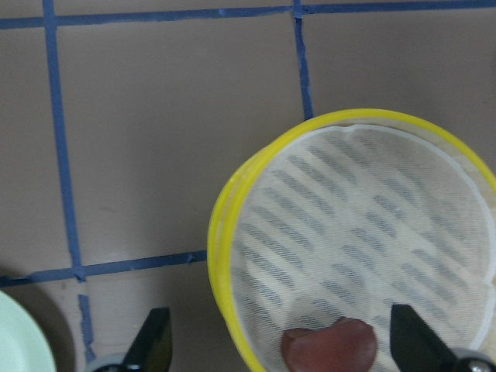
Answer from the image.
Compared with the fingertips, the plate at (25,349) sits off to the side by 22.0 centimeters to the left.
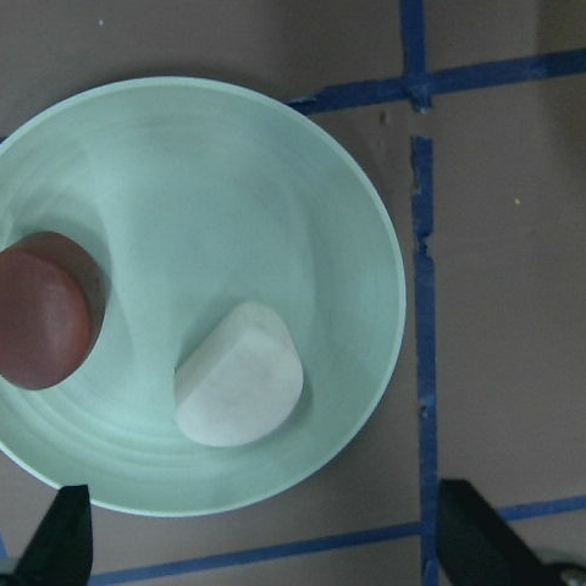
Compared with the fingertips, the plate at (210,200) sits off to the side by 1.5 centimeters to the left.
